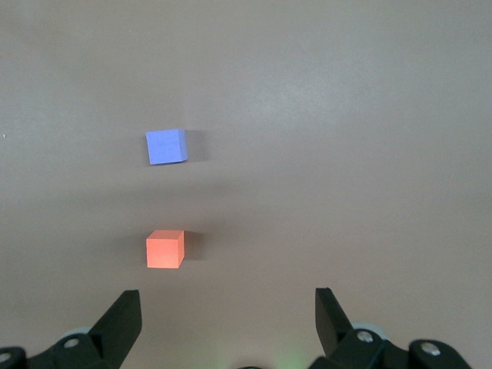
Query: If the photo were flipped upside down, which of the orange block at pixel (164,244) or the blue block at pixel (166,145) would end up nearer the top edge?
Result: The orange block
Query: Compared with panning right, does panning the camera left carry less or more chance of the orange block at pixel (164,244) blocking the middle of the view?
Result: More
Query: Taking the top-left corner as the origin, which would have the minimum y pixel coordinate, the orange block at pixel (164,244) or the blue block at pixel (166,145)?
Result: The blue block
